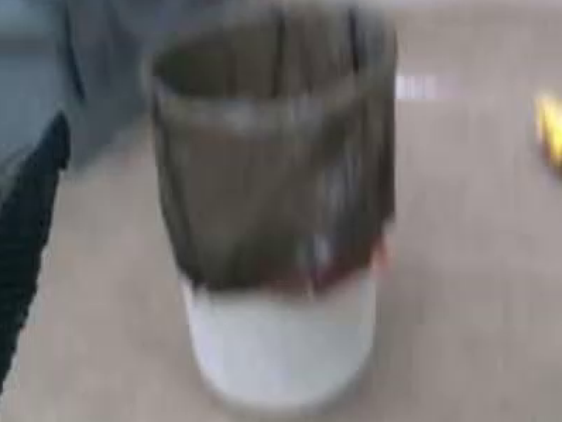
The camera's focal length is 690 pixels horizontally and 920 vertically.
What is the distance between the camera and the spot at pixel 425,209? 967 mm.
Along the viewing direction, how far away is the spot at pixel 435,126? 1159 mm.
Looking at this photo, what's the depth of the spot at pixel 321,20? 753 mm.
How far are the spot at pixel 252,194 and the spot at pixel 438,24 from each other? 1061 mm.
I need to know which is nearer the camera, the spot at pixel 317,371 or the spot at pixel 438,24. The spot at pixel 317,371.
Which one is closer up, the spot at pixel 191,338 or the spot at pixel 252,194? The spot at pixel 252,194.
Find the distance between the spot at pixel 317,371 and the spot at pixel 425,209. 343 mm.
